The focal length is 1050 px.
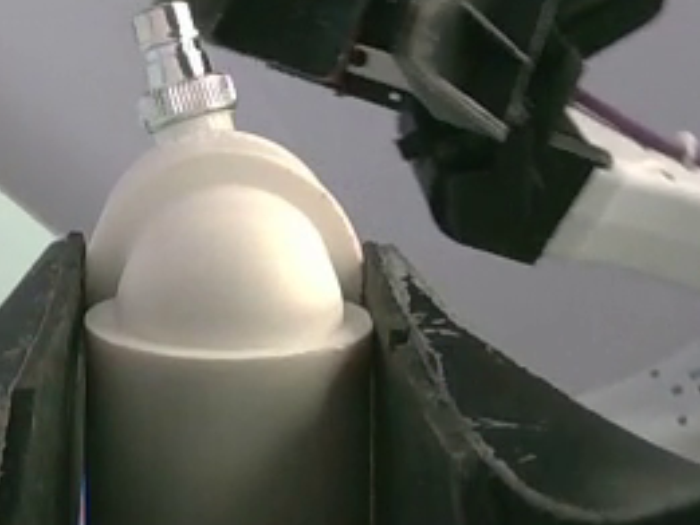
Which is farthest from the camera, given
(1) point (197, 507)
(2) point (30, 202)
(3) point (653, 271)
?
(2) point (30, 202)

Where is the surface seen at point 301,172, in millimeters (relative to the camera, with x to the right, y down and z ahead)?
(-6, -12, 137)

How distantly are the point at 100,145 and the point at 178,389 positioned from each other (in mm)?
770

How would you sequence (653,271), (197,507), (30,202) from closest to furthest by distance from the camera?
(197,507) → (653,271) → (30,202)

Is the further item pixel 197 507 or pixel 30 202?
pixel 30 202

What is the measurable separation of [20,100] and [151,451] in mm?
784

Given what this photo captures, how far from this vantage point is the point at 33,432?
0.305 ft

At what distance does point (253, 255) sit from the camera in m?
0.12

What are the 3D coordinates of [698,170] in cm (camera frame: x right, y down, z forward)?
(15.4, -4.2, 48.2)

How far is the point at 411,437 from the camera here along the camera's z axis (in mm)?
100

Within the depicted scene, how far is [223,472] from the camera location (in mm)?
117

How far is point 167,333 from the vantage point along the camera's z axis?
0.12m

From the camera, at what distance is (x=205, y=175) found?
133 mm

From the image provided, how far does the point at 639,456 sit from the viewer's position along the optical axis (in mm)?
79

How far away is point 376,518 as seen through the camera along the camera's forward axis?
0.412 feet

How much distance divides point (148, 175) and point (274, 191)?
17mm

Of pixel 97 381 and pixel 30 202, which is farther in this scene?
pixel 30 202

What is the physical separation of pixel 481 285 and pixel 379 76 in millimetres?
559

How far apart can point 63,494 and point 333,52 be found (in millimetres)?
231

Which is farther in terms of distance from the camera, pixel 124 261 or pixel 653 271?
pixel 653 271

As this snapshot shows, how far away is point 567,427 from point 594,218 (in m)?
0.38

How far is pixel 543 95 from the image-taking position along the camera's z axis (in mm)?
409

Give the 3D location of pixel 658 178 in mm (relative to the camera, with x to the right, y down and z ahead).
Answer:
(129, -37, 456)
